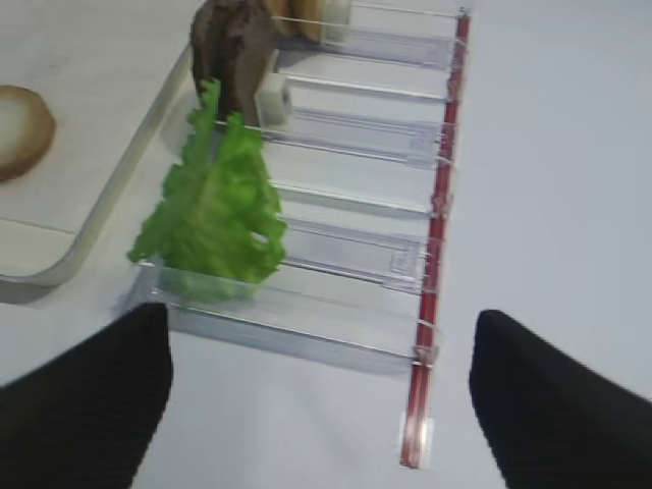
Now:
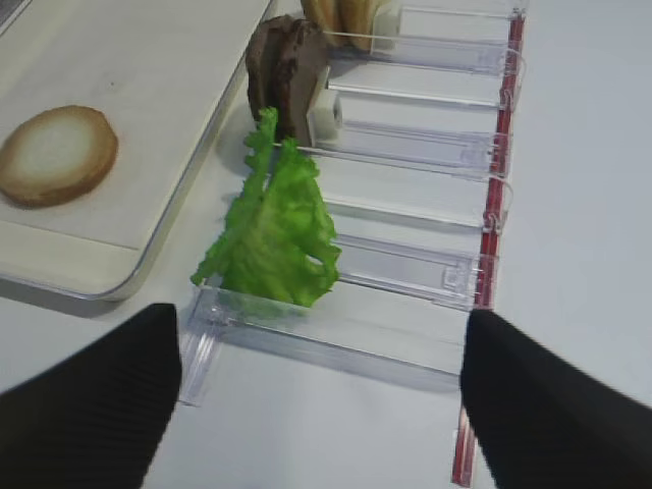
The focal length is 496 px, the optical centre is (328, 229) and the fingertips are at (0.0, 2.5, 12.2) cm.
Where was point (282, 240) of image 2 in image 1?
[226, 217]
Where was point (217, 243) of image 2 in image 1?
[154, 214]
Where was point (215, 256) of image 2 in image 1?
[152, 227]
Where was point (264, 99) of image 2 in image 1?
[209, 75]
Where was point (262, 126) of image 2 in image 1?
[204, 96]
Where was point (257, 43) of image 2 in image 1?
[202, 19]
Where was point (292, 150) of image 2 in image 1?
[237, 123]
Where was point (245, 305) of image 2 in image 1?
[187, 288]
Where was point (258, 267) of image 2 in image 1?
[201, 247]
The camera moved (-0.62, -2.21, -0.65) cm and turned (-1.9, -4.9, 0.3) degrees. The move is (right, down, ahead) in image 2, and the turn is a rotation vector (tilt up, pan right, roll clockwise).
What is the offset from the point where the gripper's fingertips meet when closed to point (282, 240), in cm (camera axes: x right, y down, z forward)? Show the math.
Match in image 1: (226, 217)
Lens distortion: small
Corrected for the turn = (226, 217) rotated by (1.9, 4.9, -0.3) degrees = (269, 201)
Disparity in y = 201 − 240 = -39 px
Pixels from centre = 201 − 229 = -28 px
Depth = (focal length × move down − pixels from centre × move ahead) / disparity = (496 × (-2.21) − (-28) × (-0.65)) / (-39) = (-1096.16 − 18.2) / (-39) = -1114.36 / (-39) = 28.6 cm
Right of the camera = (x − centre x) × depth / focal length = (282 − 328) × 28.6 / 496 = -2.7 cm
Down from the camera = (y − centre y) × depth / focal length = (240 − 229) × 28.6 / 496 = 0.6 cm
Offset = (right, down, depth) − fingertips = (-2.7, 0.6, 28.6) − (0.0, 2.5, 12.2) = (-2.7, -1.9, 16.4) cm
Between the fingers? no
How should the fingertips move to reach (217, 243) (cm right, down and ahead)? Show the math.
Match in image 1: (154, 214)
Lens distortion: small
Corrected for the turn = (154, 214) rotated by (1.9, 4.9, -0.3) degrees = (200, 199)
Disparity in y = 199 − 243 = -44 px
Pixels from centre = 199 − 229 = -30 px
Depth = (focal length × move down − pixels from centre × move ahead) / disparity = (496 × (-2.21) − (-30) × (-0.65)) / (-44) = (-1096.16 − 19.5) / (-44) = -1115.66 / (-44) = 25.4 cm
Right of the camera = (x − centre x) × depth / focal length = (217 − 328) × 25.4 / 496 = -5.7 cm
Down from the camera = (y − centre y) × depth / focal length = (243 − 229) × 25.4 / 496 = 0.7 cm
Offset = (right, down, depth) − fingertips = (-5.7, 0.7, 25.4) − (0.0, 2.5, 12.2) = (-5.7, -1.8, 13.2) cm
Between the fingers? no
